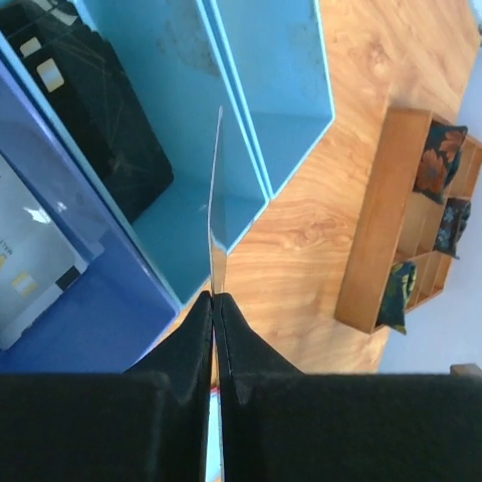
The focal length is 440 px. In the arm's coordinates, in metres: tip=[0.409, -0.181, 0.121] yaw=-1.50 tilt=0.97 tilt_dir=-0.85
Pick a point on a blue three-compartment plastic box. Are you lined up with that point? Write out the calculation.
Blue three-compartment plastic box: pixel (127, 301)
Going straight down, the gripper lands at: (144, 269)
Gap right in the image ≈ 0.009 m (measured parallel to the ground, though from here the point appears left of the landing spot)
Gap up in the image ≈ -0.028 m
Image right, in the arm's axes = (cos(yaw), sin(yaw)) = (cos(-1.50), sin(-1.50)) = (0.071, -0.997)
Image up, in the arm's axes = (-sin(yaw), cos(yaw)) = (0.997, 0.071)
Move = gap right · image right + gap up · image up = 0.009 · (0.071, -0.997) + (-0.028) · (0.997, 0.071) = (-0.027, -0.011) m
Goal = tip + move = (0.409, -0.181) + (-0.027, -0.011) = (0.382, -0.192) m
Distance to move = √((-0.027)² + (-0.011)²) = 0.029 m
Lined up (within 0.02 m)? 0.029 ≥ 0.02, so no
